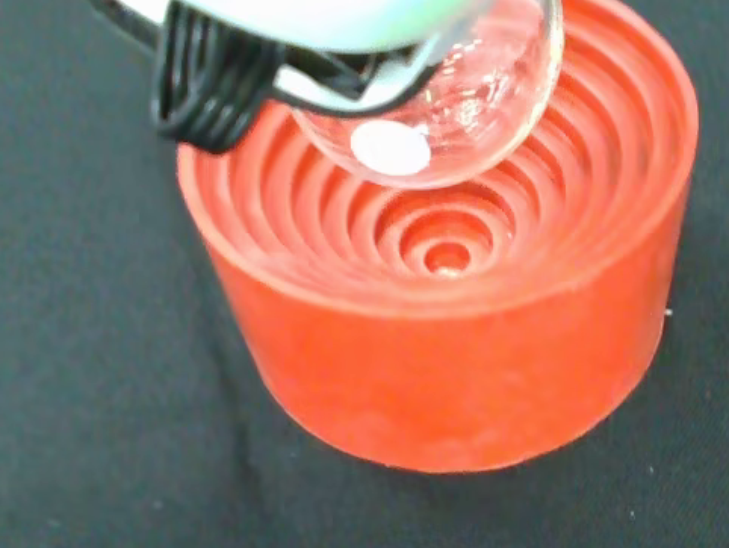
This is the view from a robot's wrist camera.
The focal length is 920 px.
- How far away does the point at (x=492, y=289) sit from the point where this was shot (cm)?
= 14.9
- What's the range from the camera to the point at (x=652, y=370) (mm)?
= 190
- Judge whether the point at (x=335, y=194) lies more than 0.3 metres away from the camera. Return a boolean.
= False
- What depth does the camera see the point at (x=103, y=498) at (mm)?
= 188
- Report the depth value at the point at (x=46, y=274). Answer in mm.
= 227
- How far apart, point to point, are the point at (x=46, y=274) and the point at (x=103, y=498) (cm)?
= 6.4
